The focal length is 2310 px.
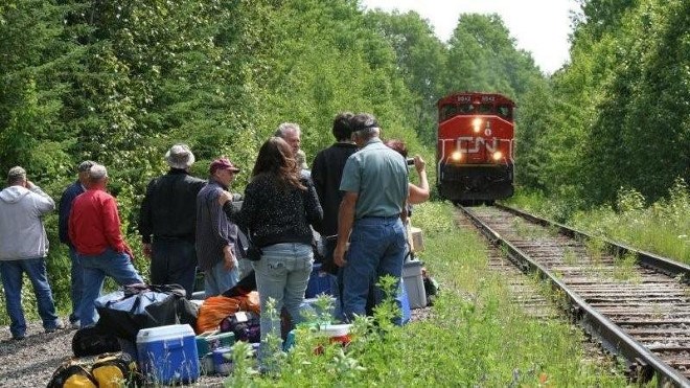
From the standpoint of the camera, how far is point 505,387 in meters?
12.2

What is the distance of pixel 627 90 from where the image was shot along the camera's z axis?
69000mm

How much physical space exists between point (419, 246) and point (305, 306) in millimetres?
6901

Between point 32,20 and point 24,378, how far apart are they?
16.6 metres

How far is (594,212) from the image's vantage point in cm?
6153

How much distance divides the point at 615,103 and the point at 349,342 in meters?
56.5

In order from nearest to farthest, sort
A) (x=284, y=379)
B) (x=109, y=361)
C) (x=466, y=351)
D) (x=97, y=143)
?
(x=284, y=379) < (x=466, y=351) < (x=109, y=361) < (x=97, y=143)

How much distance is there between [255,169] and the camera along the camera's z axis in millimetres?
16172

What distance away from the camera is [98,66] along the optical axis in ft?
148

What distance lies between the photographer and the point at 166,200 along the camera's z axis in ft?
68.6

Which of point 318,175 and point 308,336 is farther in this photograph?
point 318,175

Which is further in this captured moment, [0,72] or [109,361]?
[0,72]

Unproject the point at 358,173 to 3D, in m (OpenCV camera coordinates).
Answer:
(0.09, -0.15, 16.66)

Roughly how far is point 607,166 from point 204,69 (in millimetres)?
17812

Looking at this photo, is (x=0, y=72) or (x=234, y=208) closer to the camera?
(x=234, y=208)

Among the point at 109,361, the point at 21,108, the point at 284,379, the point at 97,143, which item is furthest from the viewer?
the point at 97,143

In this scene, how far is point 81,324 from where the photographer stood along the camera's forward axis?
22.9 meters

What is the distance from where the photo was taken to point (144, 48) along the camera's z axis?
49.3m

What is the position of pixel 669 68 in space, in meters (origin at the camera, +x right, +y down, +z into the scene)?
(8.51, -3.29, 60.66)

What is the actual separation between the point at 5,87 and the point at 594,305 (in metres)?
11.7

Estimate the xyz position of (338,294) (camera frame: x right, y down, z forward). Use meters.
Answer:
(-0.06, 0.82, 18.97)

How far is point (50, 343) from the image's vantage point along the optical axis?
22.9 m

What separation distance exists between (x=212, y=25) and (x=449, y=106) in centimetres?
1885
